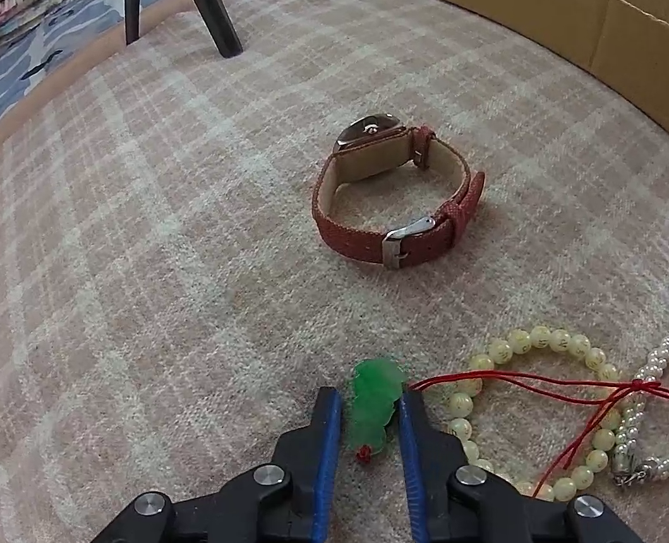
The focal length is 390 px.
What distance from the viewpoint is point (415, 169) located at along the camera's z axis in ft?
0.518

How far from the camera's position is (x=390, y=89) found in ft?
0.607

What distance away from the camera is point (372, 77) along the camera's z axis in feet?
0.629

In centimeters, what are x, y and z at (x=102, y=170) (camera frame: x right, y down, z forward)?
(-13.2, -5.9, 18.9)

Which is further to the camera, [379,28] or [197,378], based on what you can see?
[379,28]

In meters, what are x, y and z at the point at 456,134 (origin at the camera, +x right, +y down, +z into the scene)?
(0.054, -0.064, 0.165)

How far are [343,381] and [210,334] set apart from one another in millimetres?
51

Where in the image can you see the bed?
[112,233]

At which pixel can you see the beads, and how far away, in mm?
[539,340], 113 mm

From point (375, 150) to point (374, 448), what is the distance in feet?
0.353

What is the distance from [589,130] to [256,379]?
0.639 ft

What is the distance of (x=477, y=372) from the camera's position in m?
0.114

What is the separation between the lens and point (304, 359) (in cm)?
12.5

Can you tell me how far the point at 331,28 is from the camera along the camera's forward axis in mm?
227

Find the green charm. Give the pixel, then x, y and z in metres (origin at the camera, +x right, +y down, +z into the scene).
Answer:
[376, 403], at (0.012, 0.040, 0.113)

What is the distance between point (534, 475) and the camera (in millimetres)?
98

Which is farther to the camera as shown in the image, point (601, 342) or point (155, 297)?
point (155, 297)

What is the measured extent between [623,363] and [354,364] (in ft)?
0.320

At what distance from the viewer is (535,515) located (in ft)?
0.199

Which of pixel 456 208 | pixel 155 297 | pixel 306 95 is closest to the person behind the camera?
pixel 456 208
